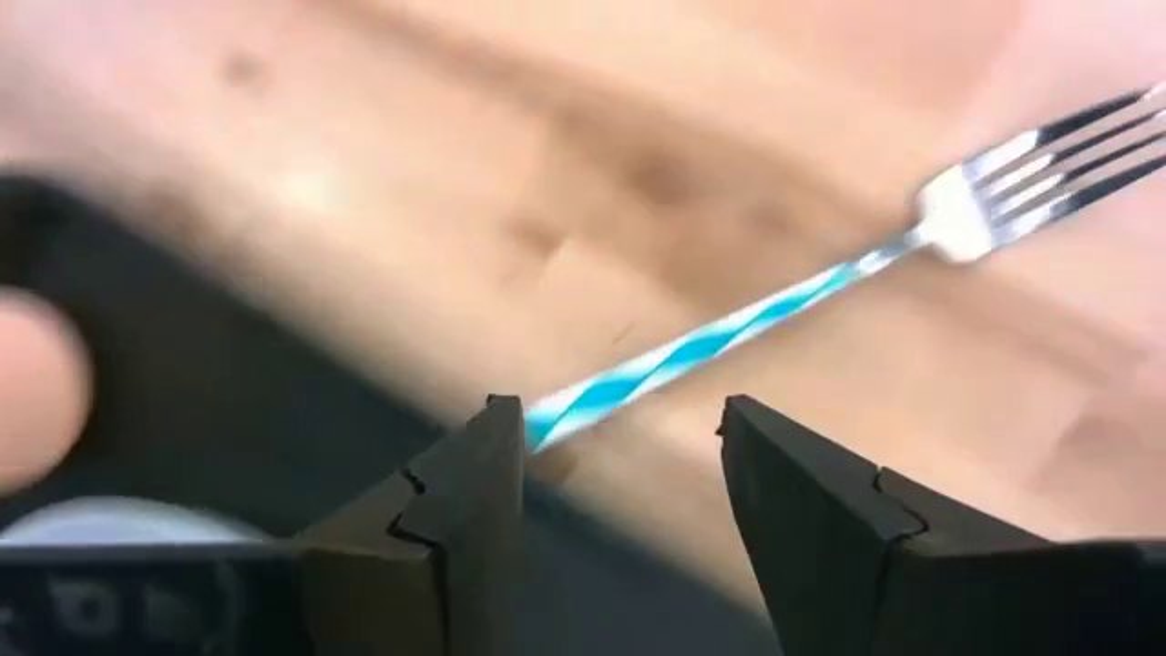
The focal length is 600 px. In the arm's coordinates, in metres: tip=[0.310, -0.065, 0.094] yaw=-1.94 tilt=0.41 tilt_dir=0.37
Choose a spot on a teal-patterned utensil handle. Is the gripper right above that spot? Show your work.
Teal-patterned utensil handle: at (585, 401)
Spot straight below the gripper: (690, 366)
Error right in the picture ≈ -0.037 m
Error up in the picture ≈ -0.013 m
Picture right, in the arm's axes = (cos(yaw), sin(yaw)) = (cos(-1.94), sin(-1.94)) = (-0.361, -0.933)
Picture up, in the arm's axes = (-sin(yaw), cos(yaw)) = (0.933, -0.361)
Move = error right × picture right + error up × picture up = -0.037 × (-0.361, -0.933) + (-0.013) × (0.933, -0.361) = (0.001, 0.039) m
Target = tip + move = (0.310, -0.065) + (0.001, 0.039) = (0.311, -0.026) m
Distance to move = √(0.001² + 0.039²) = 0.039 m
Lined up (within 0.02 m)? 0.039 ≥ 0.02, so no
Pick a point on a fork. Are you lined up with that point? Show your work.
Fork: at (1006, 192)
Spot straight below the gripper: (690, 366)
Error right in the picture ≈ 0.094 m
Error up in the picture ≈ 0.056 m
Picture right, in the arm's axes = (cos(yaw), sin(yaw)) = (cos(-1.94), sin(-1.94)) = (-0.361, -0.933)
Picture up, in the arm's axes = (-sin(yaw), cos(yaw)) = (0.933, -0.361)
Move = error right × picture right + error up × picture up = 0.094 × (-0.361, -0.933) + 0.056 × (0.933, -0.361) = (0.018, -0.108) m
Target = tip + move = (0.310, -0.065) + (0.018, -0.108) = (0.328, -0.173) m
Distance to move = √(0.018² + (-0.108)²) = 0.109 m
Lined up (within 0.02 m)? 0.109 ≥ 0.02, so no
